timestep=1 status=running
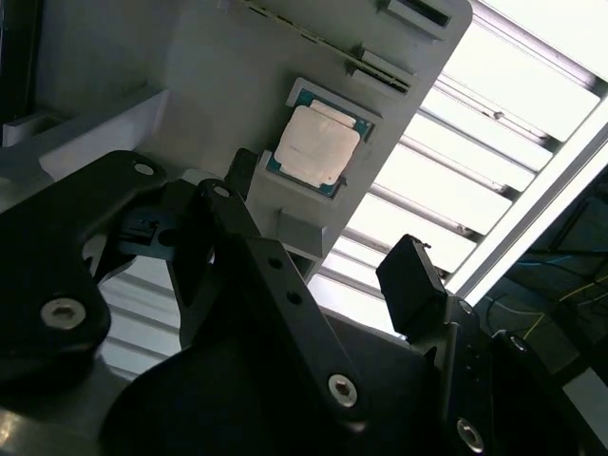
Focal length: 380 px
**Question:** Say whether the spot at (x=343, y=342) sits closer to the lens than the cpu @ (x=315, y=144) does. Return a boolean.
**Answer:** true

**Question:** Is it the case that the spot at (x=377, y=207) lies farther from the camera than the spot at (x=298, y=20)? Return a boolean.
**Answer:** true

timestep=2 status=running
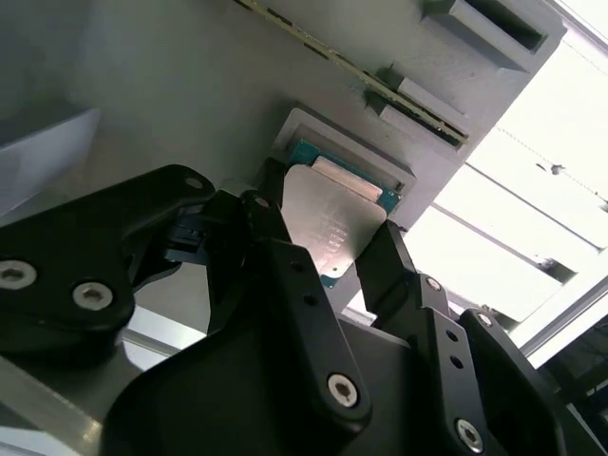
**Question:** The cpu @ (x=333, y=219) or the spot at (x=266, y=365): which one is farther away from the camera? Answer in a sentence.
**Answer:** I think the cpu @ (x=333, y=219).

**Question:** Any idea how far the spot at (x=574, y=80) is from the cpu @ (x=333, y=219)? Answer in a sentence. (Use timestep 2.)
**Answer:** It comes to 113 mm.

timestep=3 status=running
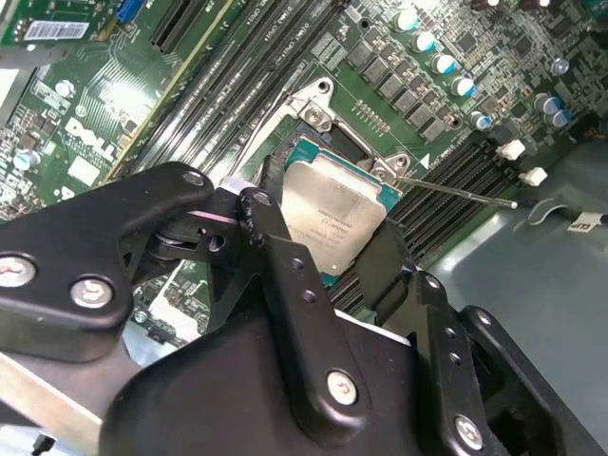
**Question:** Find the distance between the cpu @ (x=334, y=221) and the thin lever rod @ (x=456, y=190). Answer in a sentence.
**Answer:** I get 92 mm.

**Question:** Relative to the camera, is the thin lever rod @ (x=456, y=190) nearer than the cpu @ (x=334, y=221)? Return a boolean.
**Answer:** false

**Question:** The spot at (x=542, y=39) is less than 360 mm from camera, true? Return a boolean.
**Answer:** true

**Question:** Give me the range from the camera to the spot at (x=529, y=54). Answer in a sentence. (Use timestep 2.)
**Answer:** I'd estimate 117 mm.

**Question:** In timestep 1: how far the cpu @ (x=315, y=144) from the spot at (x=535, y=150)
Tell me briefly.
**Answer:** About 149 mm.

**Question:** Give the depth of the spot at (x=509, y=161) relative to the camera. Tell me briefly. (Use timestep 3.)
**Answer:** About 186 mm from the camera.

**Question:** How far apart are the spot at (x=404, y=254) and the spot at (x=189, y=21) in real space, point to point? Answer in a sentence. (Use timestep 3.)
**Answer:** I'd say 138 mm.

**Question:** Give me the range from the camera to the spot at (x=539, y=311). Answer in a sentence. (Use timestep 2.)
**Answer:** The camera is 208 mm from the spot at (x=539, y=311).

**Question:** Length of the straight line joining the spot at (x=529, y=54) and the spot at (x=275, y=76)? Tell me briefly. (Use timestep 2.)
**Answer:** Roughly 86 mm in a straight line.

